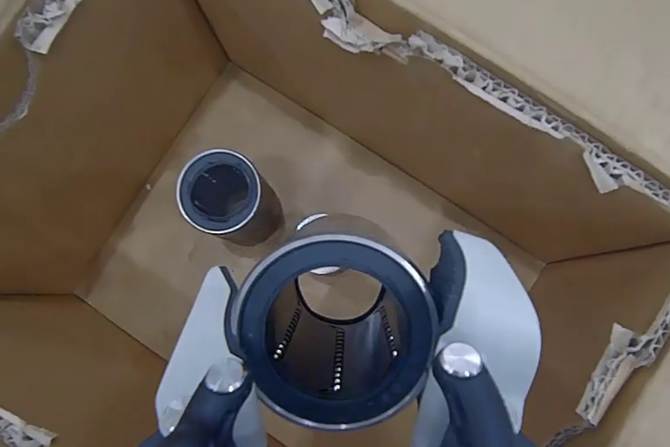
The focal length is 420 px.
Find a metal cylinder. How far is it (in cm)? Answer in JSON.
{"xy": [227, 200], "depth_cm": 25.9}
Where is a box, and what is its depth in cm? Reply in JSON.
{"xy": [575, 48], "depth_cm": 15.1}
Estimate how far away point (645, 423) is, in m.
0.15
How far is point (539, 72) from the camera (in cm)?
15.4
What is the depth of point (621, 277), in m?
0.20
